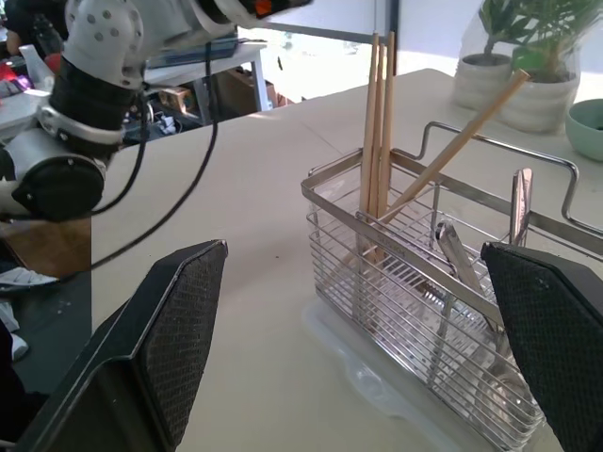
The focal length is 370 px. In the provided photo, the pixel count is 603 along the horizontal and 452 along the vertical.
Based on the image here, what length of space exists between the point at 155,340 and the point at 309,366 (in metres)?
0.275

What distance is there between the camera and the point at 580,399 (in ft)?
0.218

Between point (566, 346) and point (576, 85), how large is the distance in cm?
69.3

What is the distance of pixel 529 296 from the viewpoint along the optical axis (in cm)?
7.9

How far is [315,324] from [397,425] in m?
0.110

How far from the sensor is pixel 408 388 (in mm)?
287

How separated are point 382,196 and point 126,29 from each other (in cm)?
22.5

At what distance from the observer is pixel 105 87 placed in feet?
0.909

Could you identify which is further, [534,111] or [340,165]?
[534,111]

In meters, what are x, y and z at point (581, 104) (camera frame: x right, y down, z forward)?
(0.423, -0.180, 0.546)

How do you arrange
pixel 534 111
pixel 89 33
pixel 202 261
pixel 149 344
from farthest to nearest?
pixel 534 111 > pixel 89 33 > pixel 202 261 > pixel 149 344

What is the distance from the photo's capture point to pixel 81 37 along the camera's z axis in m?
0.256

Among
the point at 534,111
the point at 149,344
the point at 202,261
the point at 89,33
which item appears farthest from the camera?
the point at 534,111

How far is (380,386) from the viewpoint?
294mm

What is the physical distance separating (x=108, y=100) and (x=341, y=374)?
0.287 metres

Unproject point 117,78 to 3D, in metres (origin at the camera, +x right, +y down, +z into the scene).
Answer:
(-0.135, -0.111, 0.277)

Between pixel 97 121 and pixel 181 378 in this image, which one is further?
pixel 97 121

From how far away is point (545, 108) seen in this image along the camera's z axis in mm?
572

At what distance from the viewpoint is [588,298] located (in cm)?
6.5

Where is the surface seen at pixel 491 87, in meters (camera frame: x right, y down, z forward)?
(0.340, -0.244, 0.644)

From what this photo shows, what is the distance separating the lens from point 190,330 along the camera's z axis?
75 millimetres

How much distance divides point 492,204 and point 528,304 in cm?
17.3

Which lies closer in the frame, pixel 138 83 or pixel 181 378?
pixel 181 378
